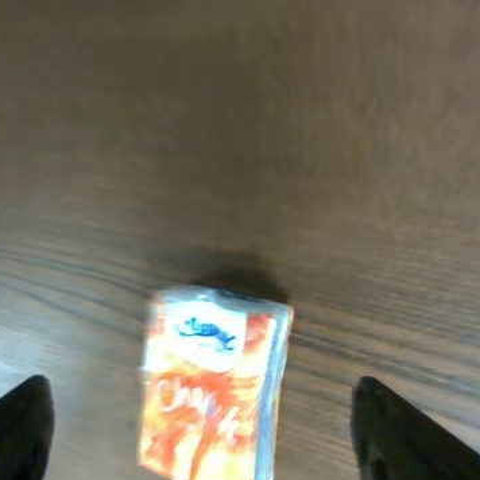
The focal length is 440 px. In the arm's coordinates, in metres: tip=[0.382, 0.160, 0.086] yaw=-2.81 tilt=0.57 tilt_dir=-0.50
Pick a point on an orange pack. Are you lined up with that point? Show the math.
Orange pack: at (217, 331)
Going straight down, the gripper lands at: (272, 335)
Offset right in the picture ~ -0.020 m
Offset up in the picture ~ 0.000 m
Picture right, in the arm's axes = (cos(yaw), sin(yaw)) = (cos(-2.81), sin(-2.81)) = (-0.946, -0.326)
Picture up, in the arm's axes = (-sin(yaw), cos(yaw)) = (0.326, -0.946)
Move = offset right * picture right + offset up * picture up = -0.020 * (-0.946, -0.326) + 0.000 * (0.326, -0.946) = (0.019, 0.007) m
Goal = tip + move = (0.382, 0.160) + (0.019, 0.007) = (0.401, 0.167) m
Distance to move = sqrt(0.019**2 + 0.007**2) = 0.02025 m
Lined up (within 0.02 m)? 0.02025 >= 0.02, so no
